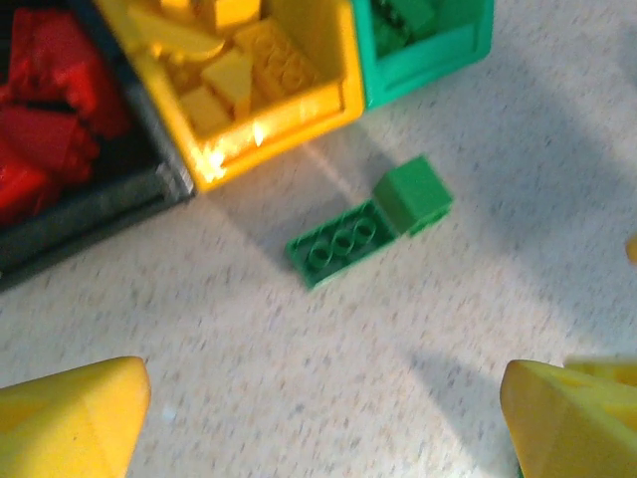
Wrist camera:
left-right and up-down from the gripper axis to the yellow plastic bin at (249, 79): left by 48mm; up by 52mm
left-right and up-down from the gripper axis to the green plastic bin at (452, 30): right by 89mm; up by 80mm
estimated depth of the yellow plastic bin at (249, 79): 242mm
